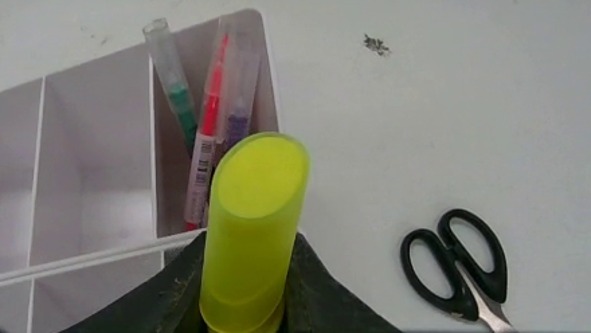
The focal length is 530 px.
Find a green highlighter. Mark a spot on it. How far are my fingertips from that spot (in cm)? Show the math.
Where the fingertips would meet: pixel (249, 242), depth ~ 14.9 cm
Green highlighter: pixel (159, 36), depth ~ 21.7 cm
Ahead = object depth - fingertip depth = 21.7 - 14.9 = 6.8 cm
Right of the fingertips ~ -4.0 cm
Down from the fingertips ~ -7.7 cm
Straight-line distance = sqrt(ahead**2 + right**2 + down**2) = sqrt(6.8**2 + (-4.0)**2 + (-7.7)**2) = 11.0 cm
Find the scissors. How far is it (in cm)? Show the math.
Position in the image: (478, 296)
Edge pixels: (446, 212), (461, 318)
Apparent size = sqrt((461 - 446)**2 + (318 - 212)**2) = 107 px
Actual size ~ 6.5 cm
Depth = focal length * actual size / apparent size = 530 * 6.5 / 107 = 32.2 cm
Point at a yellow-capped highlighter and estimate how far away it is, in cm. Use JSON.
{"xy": [261, 177], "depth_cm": 8.9}
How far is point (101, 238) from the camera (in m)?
0.298
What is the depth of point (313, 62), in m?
0.378
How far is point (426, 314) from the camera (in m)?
0.302
